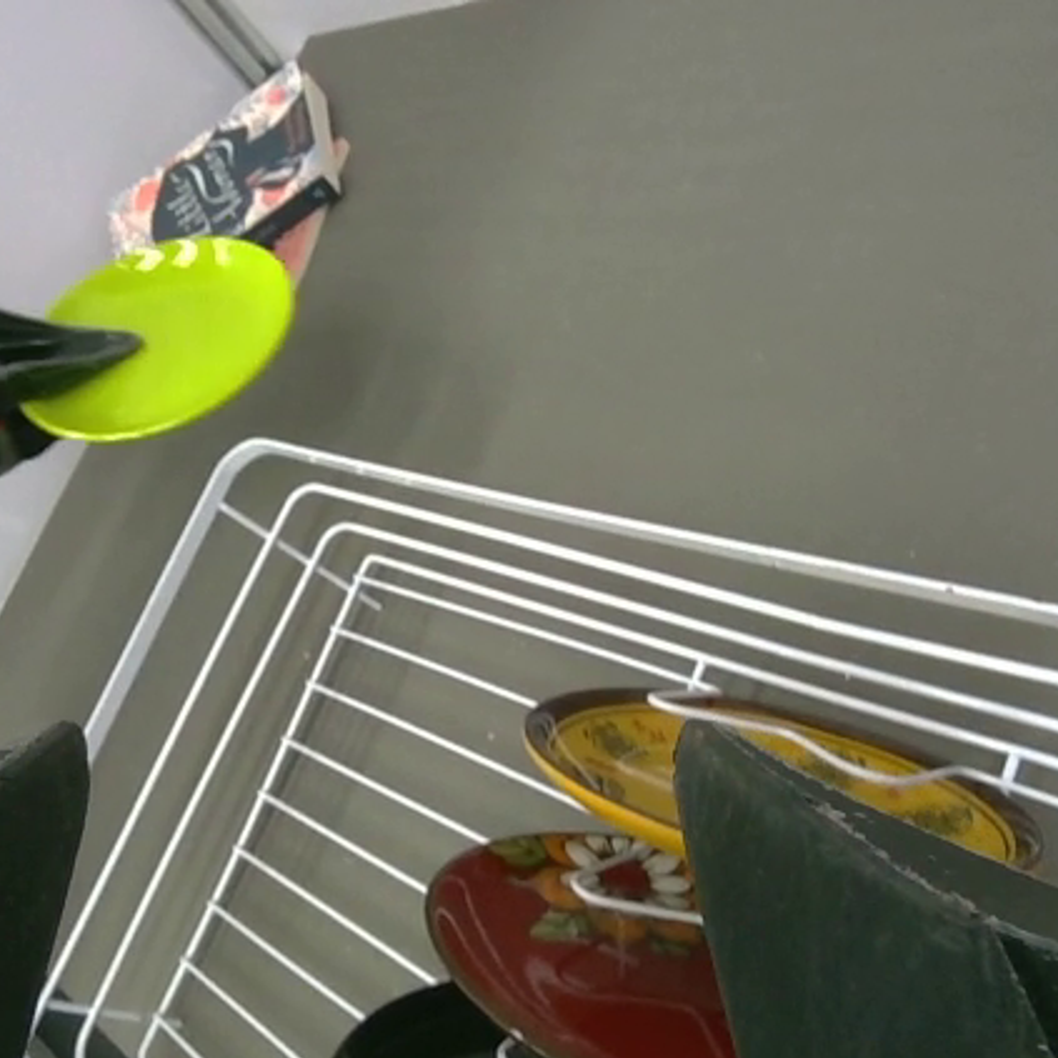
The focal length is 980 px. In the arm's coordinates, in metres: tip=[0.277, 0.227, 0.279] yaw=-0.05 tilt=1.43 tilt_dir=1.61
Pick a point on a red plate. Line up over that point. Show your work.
Red plate: at (601, 989)
Going straight down, the gripper lands at: (800, 986)
Gap right in the picture ≈ -0.027 m
Gap up in the picture ≈ -0.013 m
Picture right, in the arm's axes = (cos(yaw), sin(yaw)) = (cos(-0.05), sin(-0.05)) = (0.999, -0.050)
Picture up, in the arm's axes = (-sin(yaw), cos(yaw)) = (0.050, 0.999)
Move = gap right * picture right + gap up * picture up = -0.027 * (0.999, -0.050) + (-0.013) * (0.050, 0.999) = (-0.028, -0.012) m
Goal = tip + move = (0.277, 0.227) + (-0.028, -0.012) = (0.249, 0.215) m
Distance to move = sqrt((-0.028)^2 + (-0.012)^2) = 0.030 m
Lined up before moving (within 0.02 m)? 0.030 >= 0.02, so no
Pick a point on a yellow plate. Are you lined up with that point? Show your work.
Yellow plate: at (208, 301)
Going straight down, the gripper lands at: (800, 986)
Gap right in the picture ≈ -0.211 m
Gap up in the picture ≈ 0.351 m
Picture right, in the arm's axes = (cos(yaw), sin(yaw)) = (cos(-0.05), sin(-0.05)) = (0.999, -0.050)
Picture up, in the arm's axes = (-sin(yaw), cos(yaw)) = (0.050, 0.999)
Move = gap right * picture right + gap up * picture up = -0.211 * (0.999, -0.050) + 0.351 * (0.050, 0.999) = (-0.193, 0.361) m
Goal = tip + move = (0.277, 0.227) + (-0.193, 0.361) = (0.084, 0.588) m
Distance to move = sqrt((-0.193)^2 + 0.361^2) = 0.409 m
Lined up (within 0.02 m)? 0.409 >= 0.02, so no
